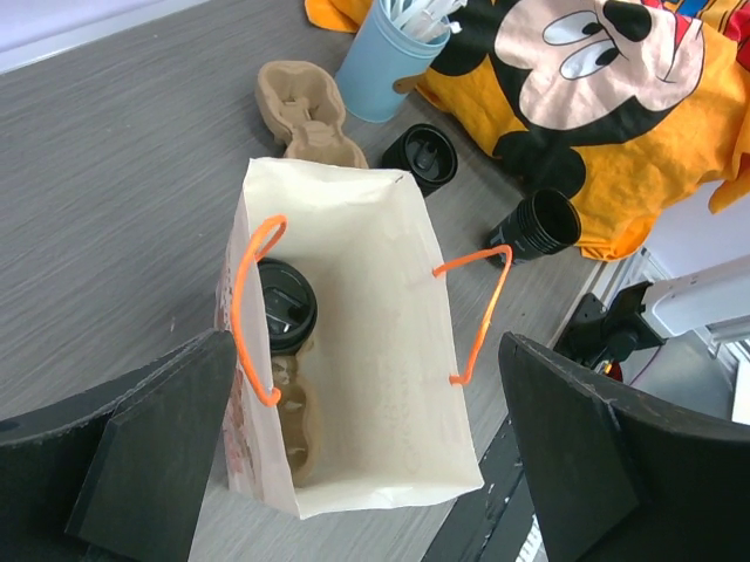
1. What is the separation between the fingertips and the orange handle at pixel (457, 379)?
0.153 m.
